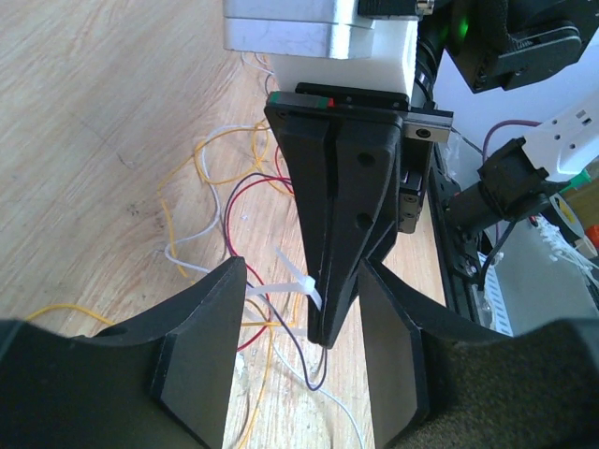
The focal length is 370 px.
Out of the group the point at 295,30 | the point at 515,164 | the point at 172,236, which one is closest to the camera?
the point at 295,30

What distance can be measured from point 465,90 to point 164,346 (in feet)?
2.66

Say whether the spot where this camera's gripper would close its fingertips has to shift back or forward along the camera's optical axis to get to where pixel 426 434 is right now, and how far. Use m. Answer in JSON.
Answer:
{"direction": "back", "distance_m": 0.076}

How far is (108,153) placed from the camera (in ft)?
0.89

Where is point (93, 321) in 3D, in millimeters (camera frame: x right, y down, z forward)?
(-121, 56, 213)

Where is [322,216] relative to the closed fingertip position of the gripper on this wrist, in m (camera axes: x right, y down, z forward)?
(0.017, -0.022, 0.026)

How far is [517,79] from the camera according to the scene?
210 mm

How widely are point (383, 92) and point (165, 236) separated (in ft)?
0.62

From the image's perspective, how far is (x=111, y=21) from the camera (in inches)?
13.49

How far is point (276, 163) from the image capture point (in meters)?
0.38

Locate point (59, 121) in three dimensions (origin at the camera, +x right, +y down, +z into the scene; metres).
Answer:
(-0.174, -0.076, 0.262)

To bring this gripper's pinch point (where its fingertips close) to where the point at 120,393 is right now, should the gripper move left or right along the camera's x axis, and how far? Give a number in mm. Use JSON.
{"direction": "left", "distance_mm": 20}

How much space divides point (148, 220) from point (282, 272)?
4.55 inches

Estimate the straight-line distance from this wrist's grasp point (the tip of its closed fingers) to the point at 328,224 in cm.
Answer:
3.8

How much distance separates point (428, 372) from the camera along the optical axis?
64mm

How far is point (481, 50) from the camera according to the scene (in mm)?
204

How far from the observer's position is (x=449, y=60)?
0.69 meters

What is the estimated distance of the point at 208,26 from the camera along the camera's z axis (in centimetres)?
43.3

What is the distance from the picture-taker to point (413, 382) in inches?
2.86

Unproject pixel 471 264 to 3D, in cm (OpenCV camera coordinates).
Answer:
(23.1, 5.2, 49.3)

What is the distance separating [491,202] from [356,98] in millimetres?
403

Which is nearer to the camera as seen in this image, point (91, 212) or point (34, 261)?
point (34, 261)

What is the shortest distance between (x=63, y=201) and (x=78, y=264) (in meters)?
0.04

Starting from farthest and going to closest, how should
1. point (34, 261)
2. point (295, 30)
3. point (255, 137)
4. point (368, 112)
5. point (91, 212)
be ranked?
point (255, 137)
point (91, 212)
point (34, 261)
point (368, 112)
point (295, 30)

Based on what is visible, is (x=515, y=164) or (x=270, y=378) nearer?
(x=270, y=378)

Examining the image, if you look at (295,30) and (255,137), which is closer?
(295,30)

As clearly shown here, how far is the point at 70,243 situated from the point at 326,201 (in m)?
0.17
